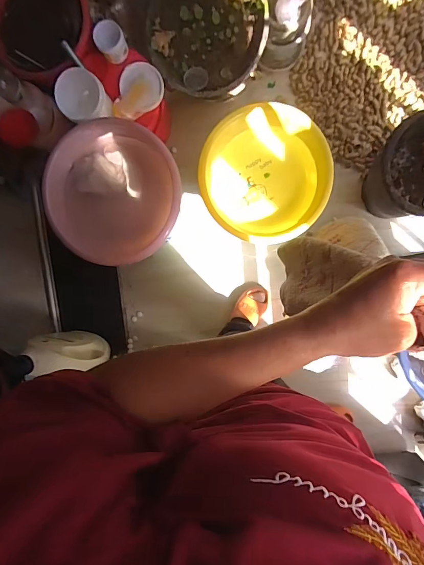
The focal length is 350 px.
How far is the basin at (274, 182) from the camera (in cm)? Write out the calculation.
Edge pixels: (267, 101), (267, 244)
Real size ≈ 39.3 cm
Size in pixels = 244 − 101 = 143 px
Depth = focal length × real size ÷ size in pixels = 350 × 39.3 ÷ 143 = 96.2 cm
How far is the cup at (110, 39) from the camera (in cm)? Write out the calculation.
Edge pixels: (99, 20), (121, 63)
Real size ≈ 13.0 cm
Size in pixels = √((121 − 99)² + (63 − 20)²) = 48 px
Depth = focal length × real size ÷ size in pixels = 350 × 13.0 ÷ 48 = 94.8 cm
